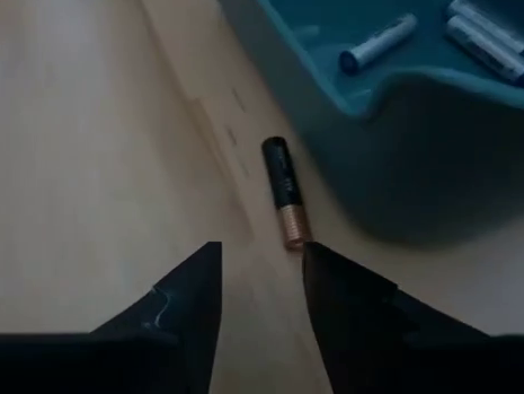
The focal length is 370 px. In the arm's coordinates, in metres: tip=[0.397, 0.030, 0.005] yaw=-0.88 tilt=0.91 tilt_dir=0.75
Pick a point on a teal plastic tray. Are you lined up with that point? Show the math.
Teal plastic tray: pixel (402, 158)
Where the gripper would land if lowered straight down: (260, 273)
Offset right in the image ≈ 0.029 m
Offset up in the image ≈ 0.006 m
Image right, in the arm's axes = (cos(yaw), sin(yaw)) = (cos(-0.88), sin(-0.88)) = (0.637, -0.771)
Image up, in the arm's axes = (-sin(yaw), cos(yaw)) = (0.771, 0.637)
Move = offset right × image right + offset up × image up = 0.029 × (0.637, -0.771) + 0.006 × (0.771, 0.637) = (0.023, -0.019) m
New position = tip + move = (0.397, 0.030) + (0.023, -0.019) = (0.420, 0.011) m
Distance to move = √(0.023² + (-0.019)²) = 0.030 m
Lined up (within 0.02 m)? 0.030 ≥ 0.02, so no
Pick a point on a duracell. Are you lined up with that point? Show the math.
Duracell: pixel (284, 192)
Where the gripper would land if lowered straight down: (260, 273)
Offset right in the image ≈ 0.009 m
Offset up in the image ≈ 0.029 m
Image right, in the arm's axes = (cos(yaw), sin(yaw)) = (cos(-0.88), sin(-0.88)) = (0.637, -0.771)
Image up, in the arm's axes = (-sin(yaw), cos(yaw)) = (0.771, 0.637)
Move = offset right × image right + offset up × image up = 0.009 × (0.637, -0.771) + 0.029 × (0.771, 0.637) = (0.028, 0.012) m
New position = tip + move = (0.397, 0.030) + (0.028, 0.012) = (0.425, 0.042) m
Distance to move = √(0.028² + 0.012²) = 0.030 m
Lined up (within 0.02 m)? 0.030 ≥ 0.02, so no
